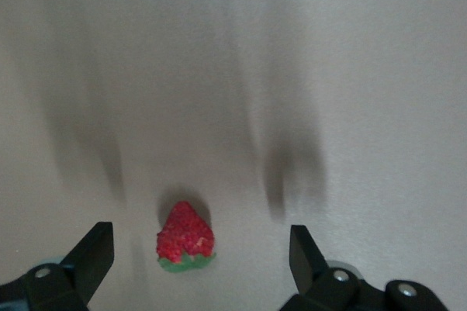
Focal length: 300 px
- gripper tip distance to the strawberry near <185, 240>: 0.6 in
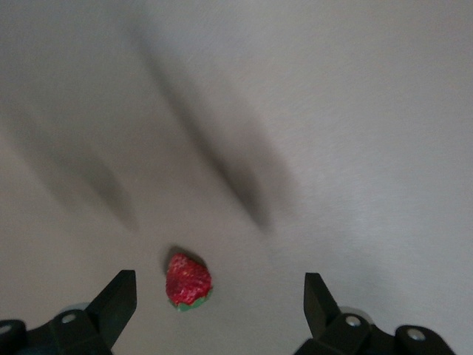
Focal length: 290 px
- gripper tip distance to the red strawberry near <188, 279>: 1.5 in
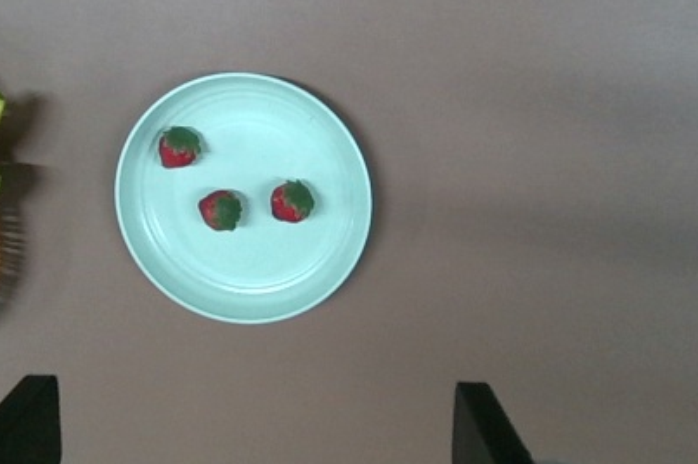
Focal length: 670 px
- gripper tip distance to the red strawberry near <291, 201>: 13.2 in
